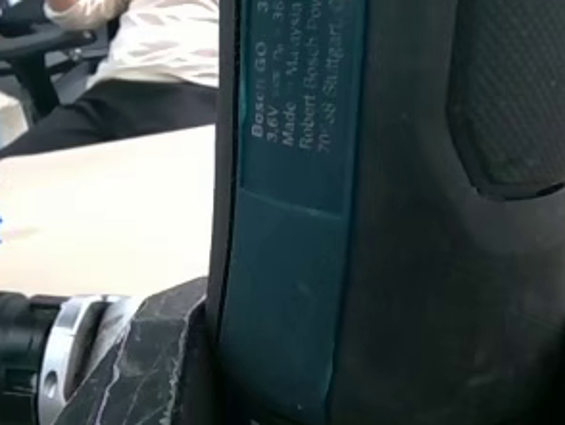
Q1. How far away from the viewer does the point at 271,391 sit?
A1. Roughly 72 millimeters.

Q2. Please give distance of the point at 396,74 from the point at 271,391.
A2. That's roughly 32 millimeters.

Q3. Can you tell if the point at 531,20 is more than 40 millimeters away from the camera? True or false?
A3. true

